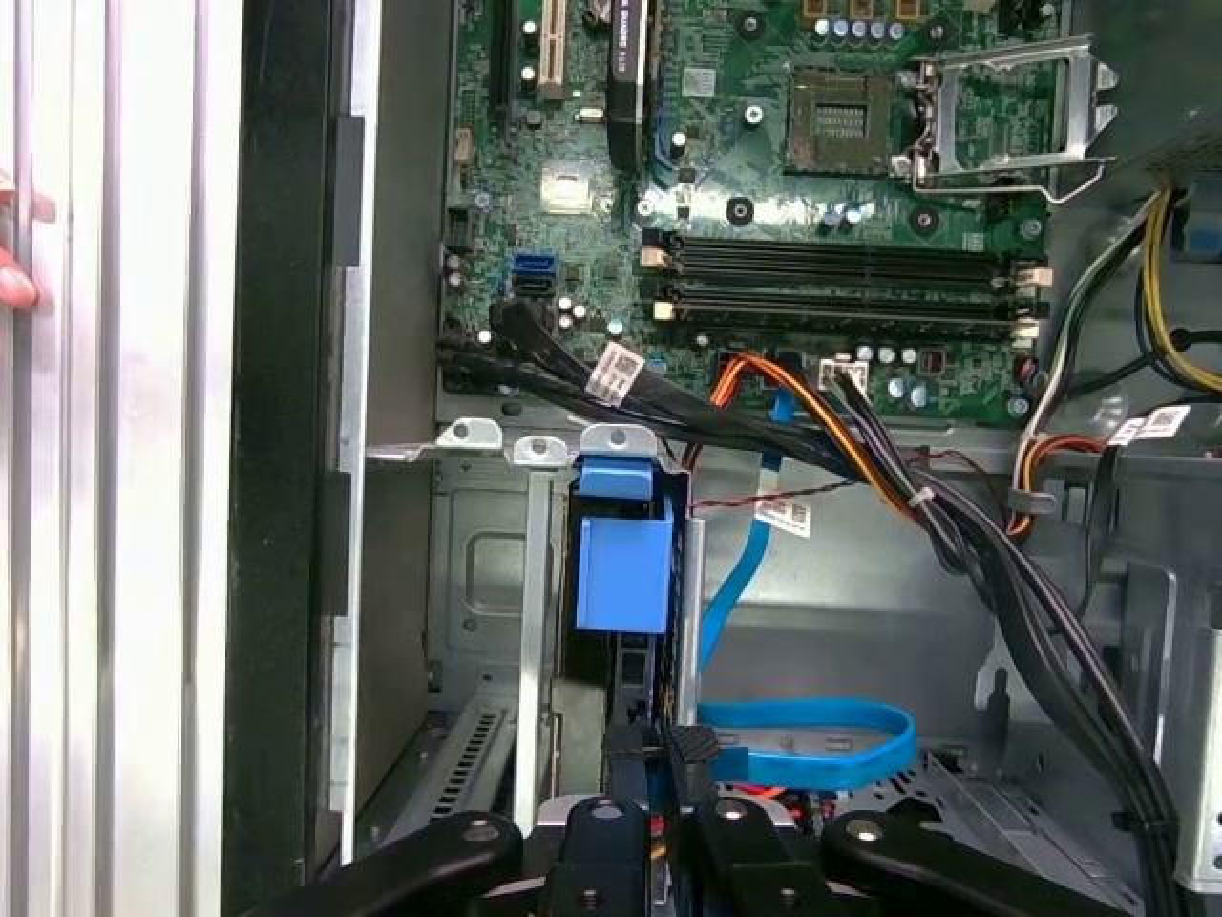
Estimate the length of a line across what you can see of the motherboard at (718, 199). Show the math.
True size ≈ 24.6 cm
Endpoints: (447, 187), (1046, 214)
Size in the image = √((1046 − 447)² + (214 − 187)²) = 600 px
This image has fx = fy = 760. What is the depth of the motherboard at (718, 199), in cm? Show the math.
Depth = focal length × true size ÷ size in the image = 760 × 24.6 ÷ 600 = 31.2 cm
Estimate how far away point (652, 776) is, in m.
0.143
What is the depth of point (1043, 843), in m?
0.270
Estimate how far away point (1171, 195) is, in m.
0.295
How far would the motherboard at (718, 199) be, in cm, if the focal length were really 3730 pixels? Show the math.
Depth = focal length × true size ÷ size in the image = 3730 × 24.6 ÷ 600 = 152.9 cm
